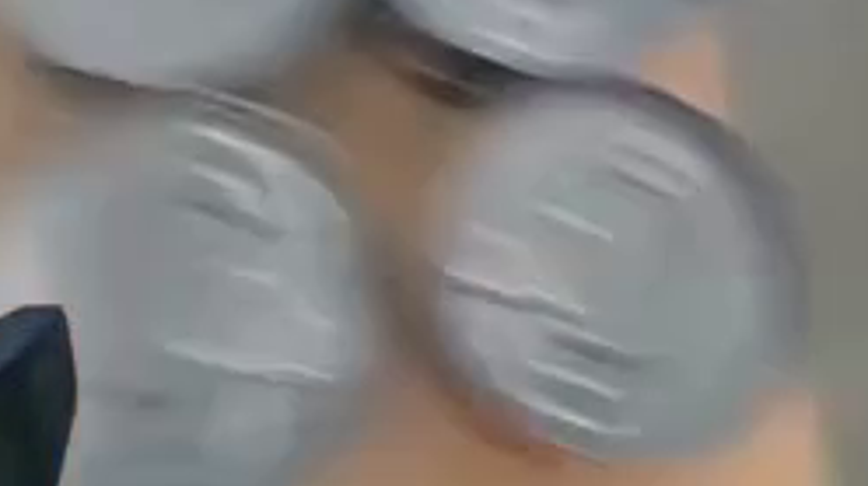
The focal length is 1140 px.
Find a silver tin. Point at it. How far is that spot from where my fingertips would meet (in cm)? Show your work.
Where the fingertips would meet: pixel (521, 373), depth ≈ 10.9 cm
Silver tin: pixel (614, 298), depth ≈ 24.6 cm
Ahead = object depth - fingertip depth = 24.6 - 10.9 = 13.7 cm
Right of the fingertips ≈ 3.3 cm
Down from the fingertips ≈ 0.7 cm
Total distance = √(ahead² + right² + down²) = √(13.7² + 3.3² + 0.7²) = 14.1 cm
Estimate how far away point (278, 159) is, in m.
0.237
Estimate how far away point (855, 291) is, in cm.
142.8
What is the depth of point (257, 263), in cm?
22.9
